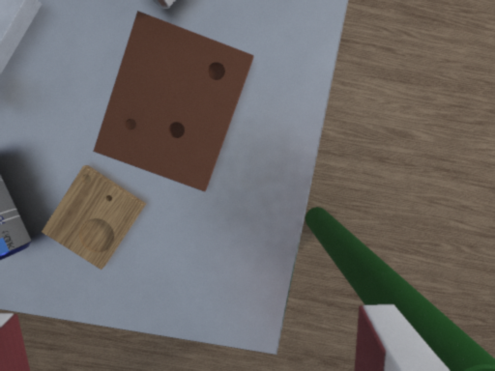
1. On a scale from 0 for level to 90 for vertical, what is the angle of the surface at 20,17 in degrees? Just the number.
89
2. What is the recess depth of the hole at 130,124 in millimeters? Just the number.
4
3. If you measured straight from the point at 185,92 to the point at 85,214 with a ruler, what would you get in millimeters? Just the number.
169
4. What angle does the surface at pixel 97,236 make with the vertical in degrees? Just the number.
90
